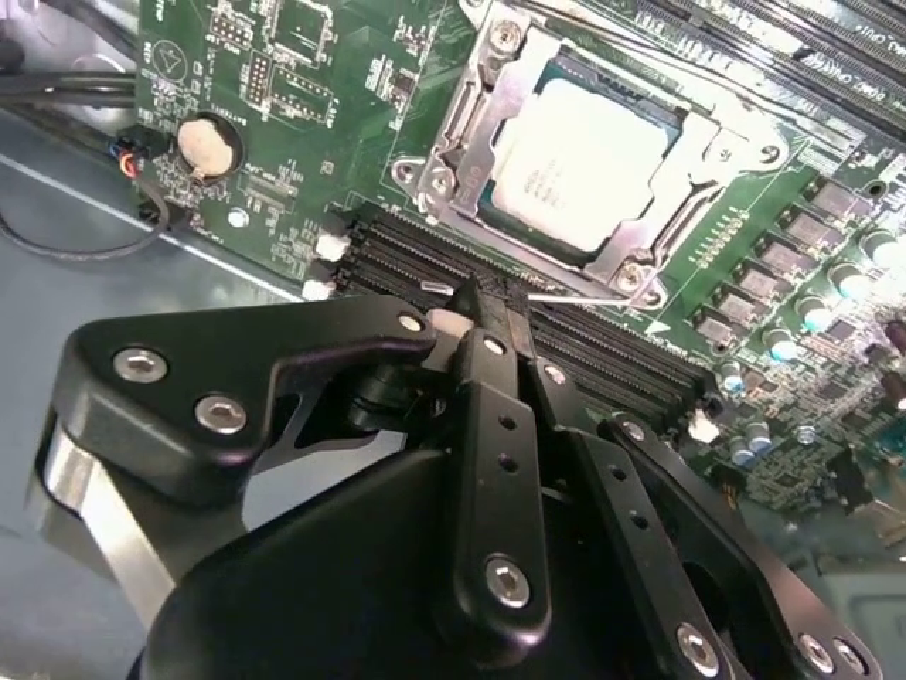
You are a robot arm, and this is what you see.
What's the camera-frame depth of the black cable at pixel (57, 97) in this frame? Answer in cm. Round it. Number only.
21

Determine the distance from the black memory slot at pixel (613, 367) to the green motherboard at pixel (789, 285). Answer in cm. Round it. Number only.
6

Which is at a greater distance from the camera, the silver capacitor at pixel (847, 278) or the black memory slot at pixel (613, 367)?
black memory slot

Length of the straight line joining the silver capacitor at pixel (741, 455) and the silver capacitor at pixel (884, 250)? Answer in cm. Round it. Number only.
9

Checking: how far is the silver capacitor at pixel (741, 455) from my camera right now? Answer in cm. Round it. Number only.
21

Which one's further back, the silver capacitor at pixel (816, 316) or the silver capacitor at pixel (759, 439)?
silver capacitor at pixel (759, 439)

